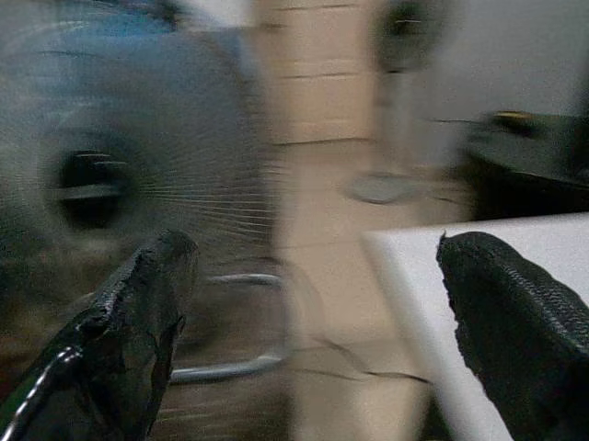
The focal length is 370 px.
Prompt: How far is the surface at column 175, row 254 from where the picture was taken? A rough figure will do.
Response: 3 inches

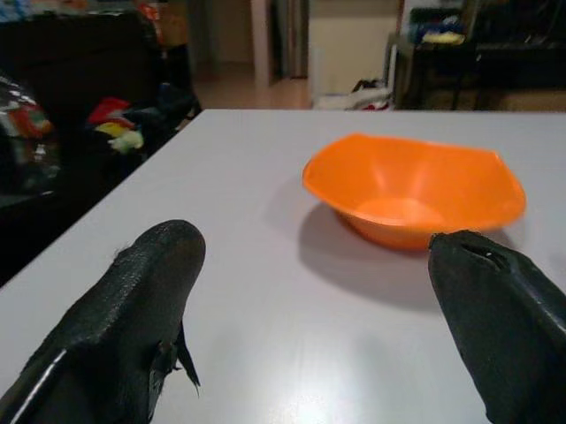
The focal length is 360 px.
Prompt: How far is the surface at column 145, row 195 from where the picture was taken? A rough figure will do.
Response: 16 inches

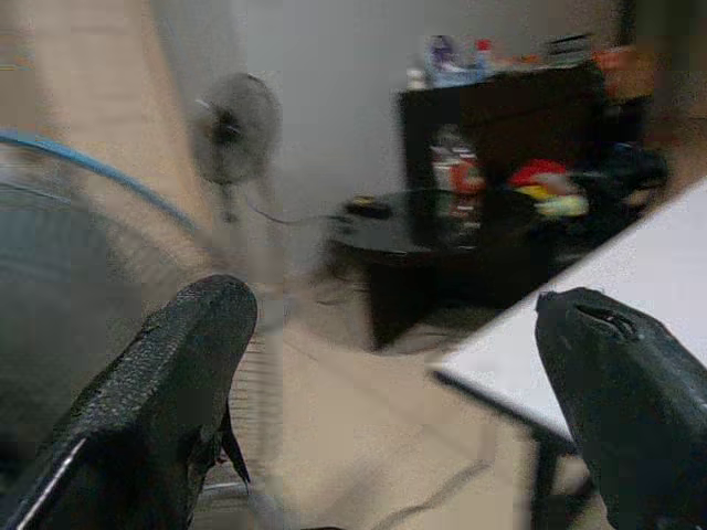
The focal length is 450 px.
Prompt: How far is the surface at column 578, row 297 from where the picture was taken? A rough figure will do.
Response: 3 inches

